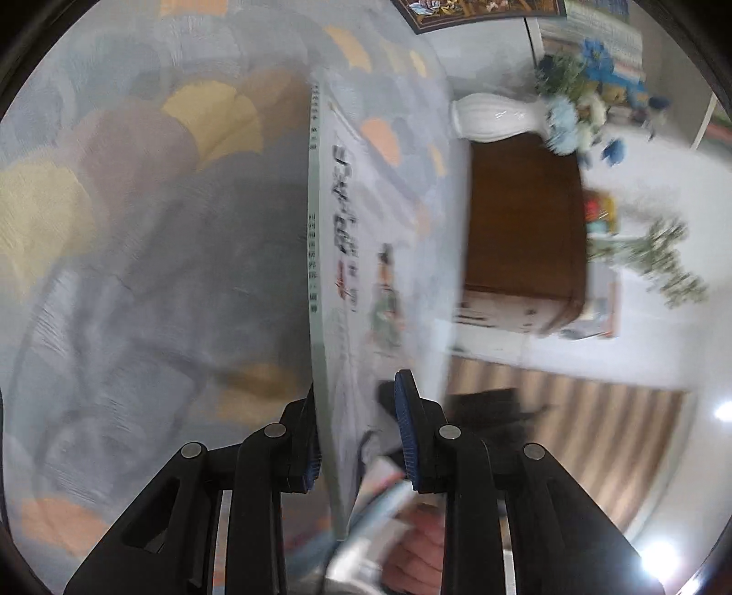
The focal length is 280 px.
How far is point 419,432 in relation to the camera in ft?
0.273

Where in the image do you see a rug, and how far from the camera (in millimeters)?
[137, 229], 79 millimeters

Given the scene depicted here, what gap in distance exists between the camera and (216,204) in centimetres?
10.7

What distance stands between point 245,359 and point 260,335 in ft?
0.048

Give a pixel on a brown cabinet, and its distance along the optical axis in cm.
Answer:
(522, 220), 43.4 cm

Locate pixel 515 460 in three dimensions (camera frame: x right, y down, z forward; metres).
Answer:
(0.046, 0.047, 0.066)

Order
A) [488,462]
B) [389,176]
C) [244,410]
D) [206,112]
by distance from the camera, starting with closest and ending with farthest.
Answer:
[488,462] → [206,112] → [244,410] → [389,176]

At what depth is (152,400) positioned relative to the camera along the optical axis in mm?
89

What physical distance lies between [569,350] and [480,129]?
147.1cm

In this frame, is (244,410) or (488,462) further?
(244,410)

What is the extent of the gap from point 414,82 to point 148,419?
1.266 feet

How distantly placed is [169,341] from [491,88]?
597 mm

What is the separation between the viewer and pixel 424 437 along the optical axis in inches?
3.20

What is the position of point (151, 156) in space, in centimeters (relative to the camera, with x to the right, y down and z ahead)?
(-8.3, -5.8, 7.6)

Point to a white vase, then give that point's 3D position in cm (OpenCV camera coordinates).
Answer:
(497, 117), at (21.7, -30.4, 34.3)

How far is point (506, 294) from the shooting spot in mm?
449

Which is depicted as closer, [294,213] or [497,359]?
[294,213]

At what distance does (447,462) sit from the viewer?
0.072 metres

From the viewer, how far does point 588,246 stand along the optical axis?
1.191 ft

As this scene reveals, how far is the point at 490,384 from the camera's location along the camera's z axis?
155.5 cm
